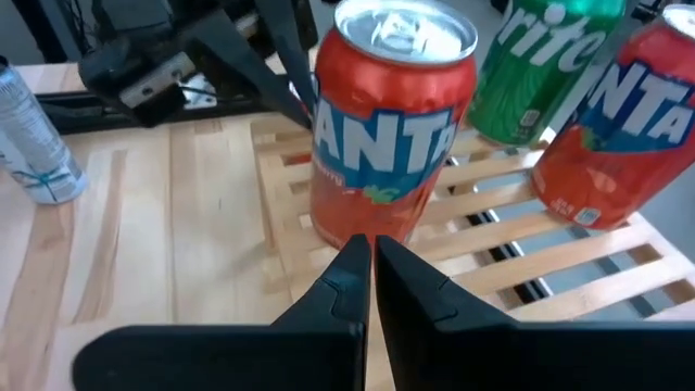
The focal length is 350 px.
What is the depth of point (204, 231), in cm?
40.1
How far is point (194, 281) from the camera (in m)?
0.360
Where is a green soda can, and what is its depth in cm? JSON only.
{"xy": [554, 33], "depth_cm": 21.2}
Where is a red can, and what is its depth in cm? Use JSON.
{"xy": [394, 60], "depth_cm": 12.5}
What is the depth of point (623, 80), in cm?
17.7
